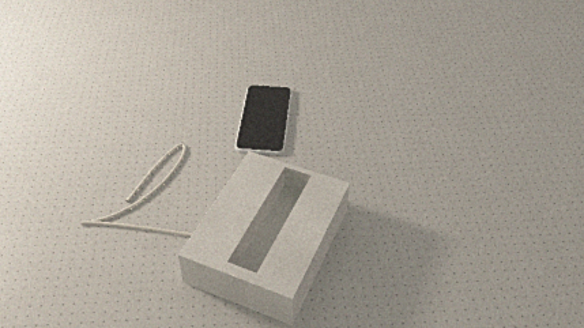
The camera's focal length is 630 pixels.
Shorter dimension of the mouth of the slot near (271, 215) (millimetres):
37
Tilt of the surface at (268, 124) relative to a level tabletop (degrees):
0
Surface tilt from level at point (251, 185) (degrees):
0
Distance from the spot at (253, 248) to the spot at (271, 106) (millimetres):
281
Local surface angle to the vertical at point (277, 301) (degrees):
1
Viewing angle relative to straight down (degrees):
44
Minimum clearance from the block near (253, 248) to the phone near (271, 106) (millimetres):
48
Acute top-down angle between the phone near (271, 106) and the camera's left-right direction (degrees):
85
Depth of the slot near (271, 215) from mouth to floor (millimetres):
34
